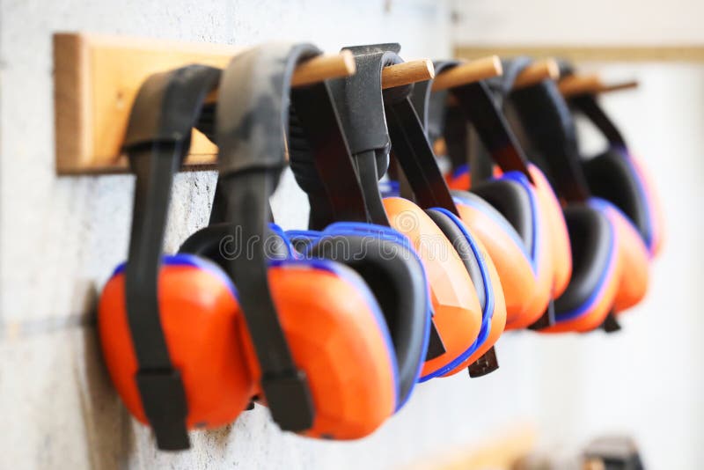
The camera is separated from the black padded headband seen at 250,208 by 62.9 cm.
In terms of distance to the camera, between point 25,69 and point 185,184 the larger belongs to point 185,184.
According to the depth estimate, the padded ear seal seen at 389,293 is 69.6 cm from the camera.
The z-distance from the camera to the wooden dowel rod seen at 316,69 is 67.1 cm.
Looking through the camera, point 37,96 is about 65.5 cm away.
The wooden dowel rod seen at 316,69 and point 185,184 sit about 14.8 cm from each other.
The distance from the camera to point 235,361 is 63.5 cm.
